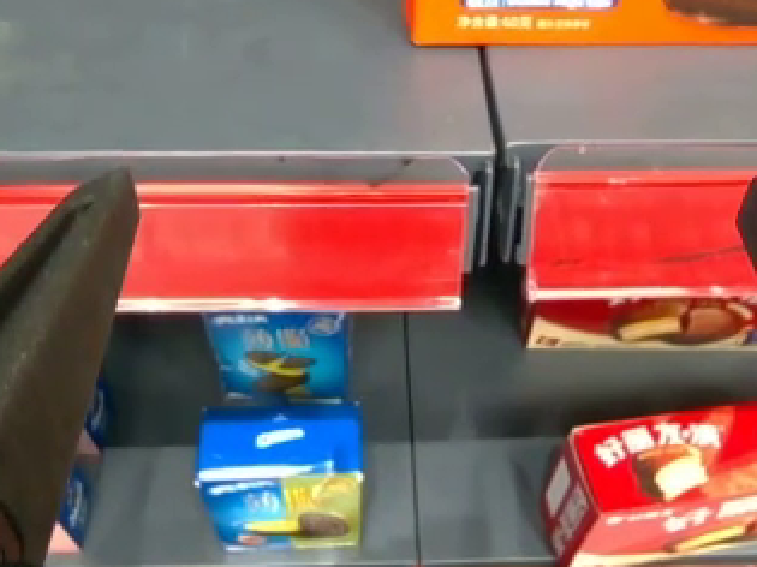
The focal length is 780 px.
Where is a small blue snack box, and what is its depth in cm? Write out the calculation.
Position in the image: (277, 467)
Opposite edges: (195, 479), (361, 474)
Apparent size = sqrt((361 - 195)^2 + (479 - 474)^2) = 166 px
Physical size: about 9.8 cm
Distance = focal length * physical size / apparent size = 780 * 9.8 / 166 = 46.0 cm
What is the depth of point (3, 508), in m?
0.078
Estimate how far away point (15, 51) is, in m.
0.249
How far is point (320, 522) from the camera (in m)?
0.510
